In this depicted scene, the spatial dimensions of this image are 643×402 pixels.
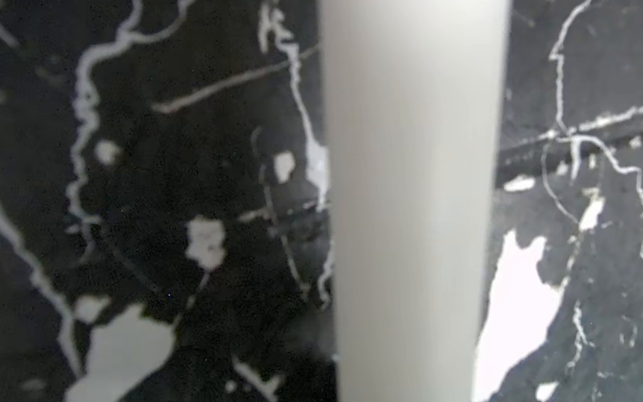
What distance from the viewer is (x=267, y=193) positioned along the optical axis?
3.07 inches

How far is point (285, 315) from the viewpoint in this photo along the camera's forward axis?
8.8 cm

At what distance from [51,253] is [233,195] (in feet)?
0.076

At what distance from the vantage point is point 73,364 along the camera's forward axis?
0.081 m

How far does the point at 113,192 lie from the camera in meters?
0.072

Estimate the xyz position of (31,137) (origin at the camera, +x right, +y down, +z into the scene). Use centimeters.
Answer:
(-3.4, -0.8, 6.6)

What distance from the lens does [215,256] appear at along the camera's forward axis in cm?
8.0

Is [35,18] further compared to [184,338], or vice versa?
[184,338]

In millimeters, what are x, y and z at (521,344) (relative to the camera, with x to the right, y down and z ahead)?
(45, 30, 110)

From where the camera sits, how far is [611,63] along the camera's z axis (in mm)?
86

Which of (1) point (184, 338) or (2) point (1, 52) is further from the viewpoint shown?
(1) point (184, 338)

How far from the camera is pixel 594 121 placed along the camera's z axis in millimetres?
90

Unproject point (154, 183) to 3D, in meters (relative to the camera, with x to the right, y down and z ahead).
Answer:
(-0.022, -0.003, 0.073)

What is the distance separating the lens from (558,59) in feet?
0.269

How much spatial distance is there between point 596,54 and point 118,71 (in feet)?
0.258

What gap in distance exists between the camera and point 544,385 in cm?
11.8

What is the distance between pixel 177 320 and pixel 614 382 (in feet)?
0.365

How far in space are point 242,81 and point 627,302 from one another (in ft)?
0.345

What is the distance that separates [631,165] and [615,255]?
21 millimetres

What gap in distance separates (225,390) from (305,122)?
4.5 centimetres
